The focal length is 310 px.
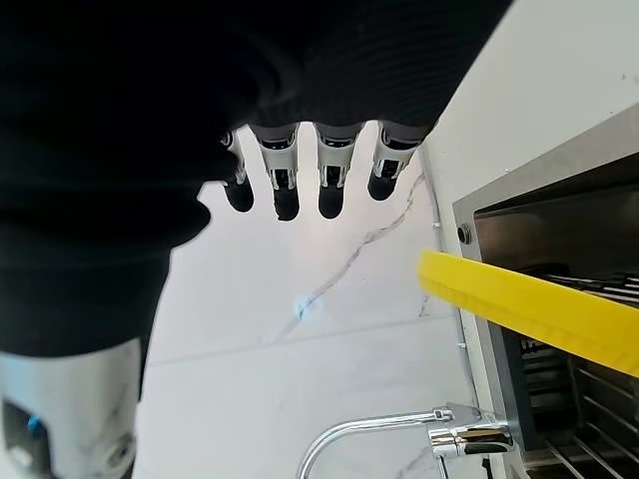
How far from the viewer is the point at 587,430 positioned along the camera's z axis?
34.1cm

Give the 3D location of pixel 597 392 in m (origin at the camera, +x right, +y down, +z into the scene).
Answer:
(0.315, 0.146, 0.331)

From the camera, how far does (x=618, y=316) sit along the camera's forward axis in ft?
0.462

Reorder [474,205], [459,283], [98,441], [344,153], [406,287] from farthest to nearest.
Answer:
1. [406,287]
2. [474,205]
3. [459,283]
4. [344,153]
5. [98,441]

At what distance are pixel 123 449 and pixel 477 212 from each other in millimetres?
388

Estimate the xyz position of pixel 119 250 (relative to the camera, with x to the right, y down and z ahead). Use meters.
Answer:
(-0.031, -0.001, 0.053)

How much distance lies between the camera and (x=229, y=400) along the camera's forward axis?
1.933 ft

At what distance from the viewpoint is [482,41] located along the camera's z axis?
60 millimetres

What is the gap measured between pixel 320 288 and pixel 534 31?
0.426 m

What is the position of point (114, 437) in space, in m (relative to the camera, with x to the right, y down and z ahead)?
(-0.042, 0.040, 0.069)

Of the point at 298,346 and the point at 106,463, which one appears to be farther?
the point at 298,346

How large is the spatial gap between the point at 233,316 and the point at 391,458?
1.241 feet

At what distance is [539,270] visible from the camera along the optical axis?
0.330 metres

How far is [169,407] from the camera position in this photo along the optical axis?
60.5 cm

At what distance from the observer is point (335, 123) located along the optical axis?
8.5 cm

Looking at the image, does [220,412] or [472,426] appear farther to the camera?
[220,412]

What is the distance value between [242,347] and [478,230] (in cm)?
43.6

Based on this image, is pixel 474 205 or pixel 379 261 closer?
pixel 474 205

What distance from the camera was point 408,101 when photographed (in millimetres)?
75

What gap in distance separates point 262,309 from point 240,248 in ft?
0.393

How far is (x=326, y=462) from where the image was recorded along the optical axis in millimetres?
571

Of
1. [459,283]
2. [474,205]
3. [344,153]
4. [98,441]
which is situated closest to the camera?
[98,441]

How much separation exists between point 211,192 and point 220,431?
1.484 ft
